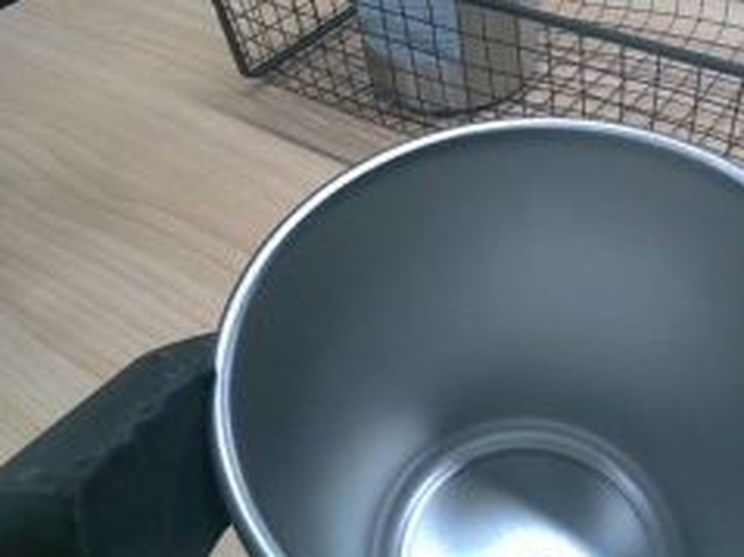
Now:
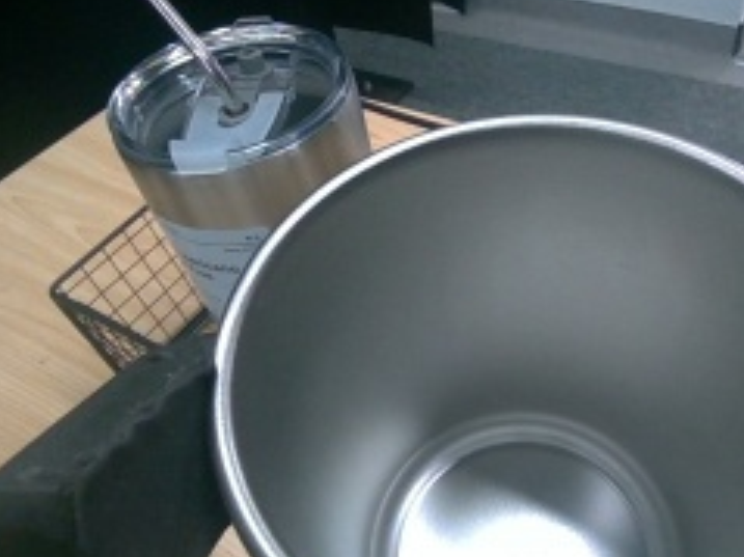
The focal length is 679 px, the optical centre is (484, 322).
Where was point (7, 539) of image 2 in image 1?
on the gripper
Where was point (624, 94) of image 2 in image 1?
hidden
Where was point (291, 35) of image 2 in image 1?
out of view
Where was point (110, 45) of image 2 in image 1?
out of view
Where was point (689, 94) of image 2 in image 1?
out of view
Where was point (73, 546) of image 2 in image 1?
on the gripper
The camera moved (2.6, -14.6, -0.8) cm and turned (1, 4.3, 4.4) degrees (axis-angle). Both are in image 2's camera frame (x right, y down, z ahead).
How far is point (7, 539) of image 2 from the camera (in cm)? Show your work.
In image 1: it moves with the camera, so can't triangulate
Estimated depth ≈ 5.8 cm
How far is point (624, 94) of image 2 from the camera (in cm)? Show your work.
In image 1: hidden, so can't triangulate
Estimated depth ≈ 161.3 cm
